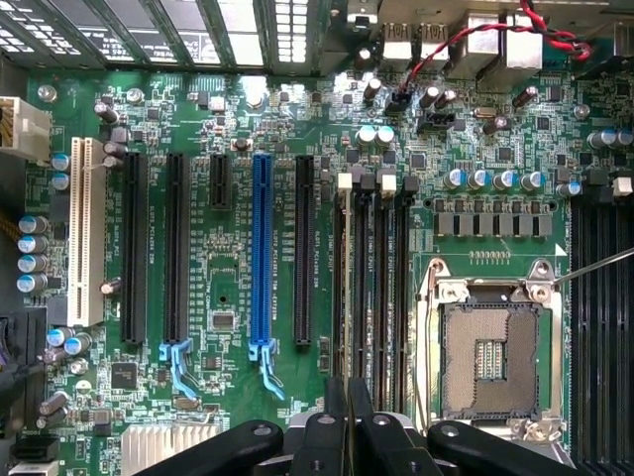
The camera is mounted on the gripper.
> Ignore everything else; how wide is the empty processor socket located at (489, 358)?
4.9 cm
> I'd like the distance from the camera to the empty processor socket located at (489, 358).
19.9 cm
